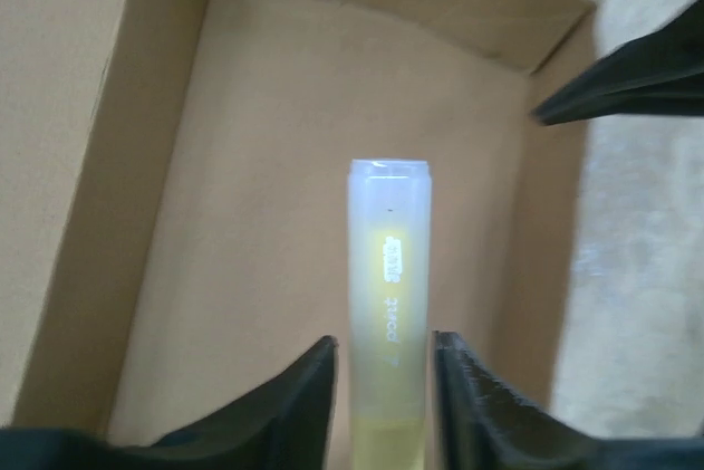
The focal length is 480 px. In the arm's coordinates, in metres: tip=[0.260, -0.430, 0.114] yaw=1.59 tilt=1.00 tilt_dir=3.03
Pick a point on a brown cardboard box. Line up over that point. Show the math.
Brown cardboard box: pixel (335, 75)
Where the gripper would land: (391, 339)
Gap right in the picture: about -0.017 m
Gap up in the picture: about 0.135 m
Picture right, in the arm's axes = (cos(yaw), sin(yaw)) = (cos(1.59), sin(1.59)) = (-0.019, 1.000)
Picture up, in the arm's axes = (-sin(yaw), cos(yaw)) = (-1.000, -0.019)
Move = gap right * picture right + gap up * picture up = -0.017 * (-0.019, 1.000) + 0.135 * (-1.000, -0.019) = (-0.135, -0.020) m
New position = tip + move = (0.260, -0.430) + (-0.135, -0.020) = (0.125, -0.450) m
Distance to move = sqrt((-0.135)^2 + (-0.020)^2) = 0.136 m
Lined up to begin with (within 0.02 m)? 0.136 >= 0.02, so no
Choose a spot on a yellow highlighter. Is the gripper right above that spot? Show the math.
Yellow highlighter: pixel (391, 183)
Where the gripper would land: (391, 339)
Gap right in the picture: about -0.007 m
Gap up in the picture: about 0.037 m
Picture right, in the arm's axes = (cos(yaw), sin(yaw)) = (cos(1.59), sin(1.59)) = (-0.019, 1.000)
Picture up, in the arm's axes = (-sin(yaw), cos(yaw)) = (-1.000, -0.019)
Move = gap right * picture right + gap up * picture up = -0.007 * (-0.019, 1.000) + 0.037 * (-1.000, -0.019) = (-0.037, -0.008) m
New position = tip + move = (0.260, -0.430) + (-0.037, -0.008) = (0.223, -0.438) m
Distance to move = sqrt((-0.037)^2 + (-0.008)^2) = 0.038 m
Lined up (within 0.02 m)? 0.038 >= 0.02, so no
